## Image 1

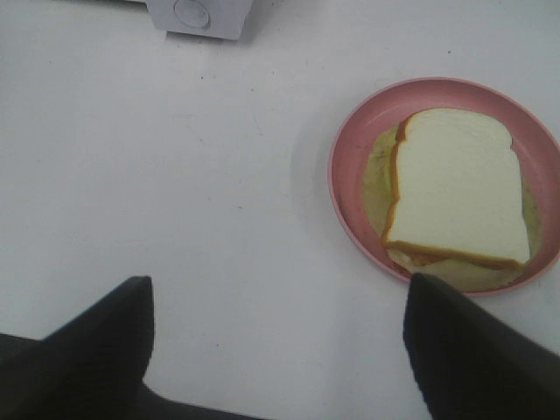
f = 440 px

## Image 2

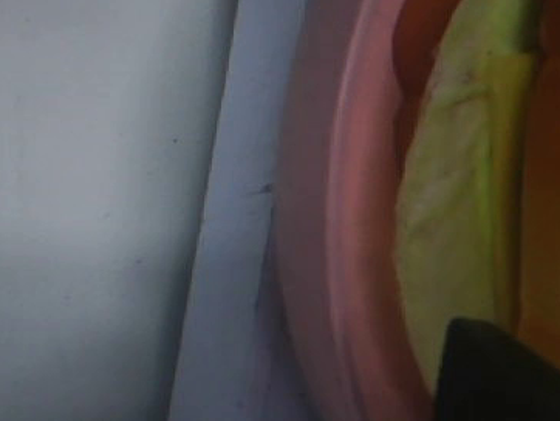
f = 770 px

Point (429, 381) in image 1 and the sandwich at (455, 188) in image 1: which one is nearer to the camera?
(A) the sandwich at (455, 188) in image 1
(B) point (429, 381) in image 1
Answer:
B
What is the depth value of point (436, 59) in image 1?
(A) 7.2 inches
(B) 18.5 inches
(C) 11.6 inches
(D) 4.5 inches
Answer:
B
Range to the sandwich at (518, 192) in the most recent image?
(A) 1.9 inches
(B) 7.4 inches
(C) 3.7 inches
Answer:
B
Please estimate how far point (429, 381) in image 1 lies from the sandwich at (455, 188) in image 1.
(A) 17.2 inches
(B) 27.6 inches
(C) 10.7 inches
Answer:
C
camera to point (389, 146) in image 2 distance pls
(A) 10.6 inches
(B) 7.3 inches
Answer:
B
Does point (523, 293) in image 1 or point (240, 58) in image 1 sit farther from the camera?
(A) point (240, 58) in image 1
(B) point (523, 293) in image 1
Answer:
A
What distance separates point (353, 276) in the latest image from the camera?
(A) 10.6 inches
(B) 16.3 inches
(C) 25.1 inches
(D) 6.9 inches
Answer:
D
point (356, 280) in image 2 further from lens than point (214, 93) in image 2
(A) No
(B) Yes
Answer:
A
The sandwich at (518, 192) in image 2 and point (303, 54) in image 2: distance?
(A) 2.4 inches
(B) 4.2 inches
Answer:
A
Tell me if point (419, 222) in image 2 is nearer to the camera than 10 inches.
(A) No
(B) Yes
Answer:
B
